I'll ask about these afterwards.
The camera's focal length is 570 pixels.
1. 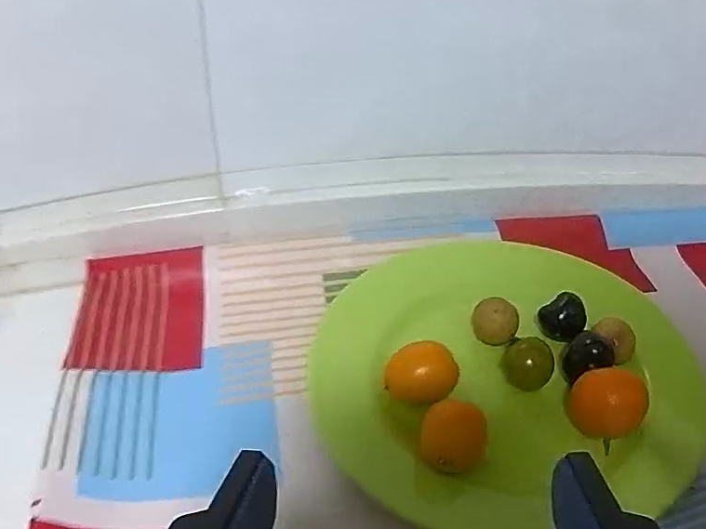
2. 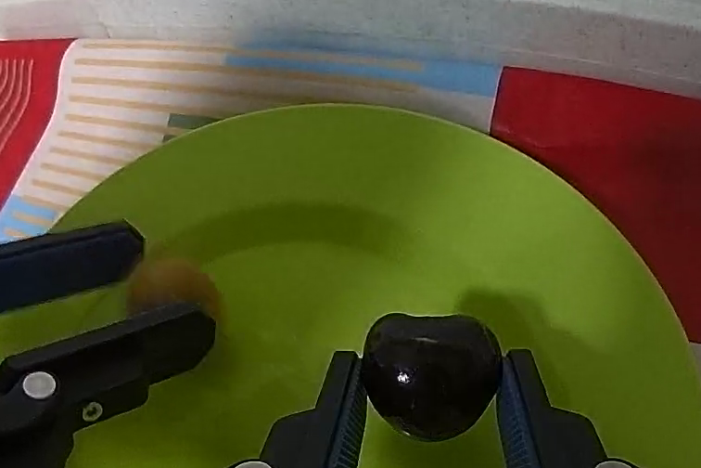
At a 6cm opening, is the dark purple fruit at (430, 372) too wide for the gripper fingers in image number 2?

no

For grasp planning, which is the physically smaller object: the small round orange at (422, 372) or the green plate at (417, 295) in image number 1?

the small round orange

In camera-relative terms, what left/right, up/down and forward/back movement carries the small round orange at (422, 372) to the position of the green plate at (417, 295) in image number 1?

0.2cm to the left, 4.0cm up, 6.6cm forward

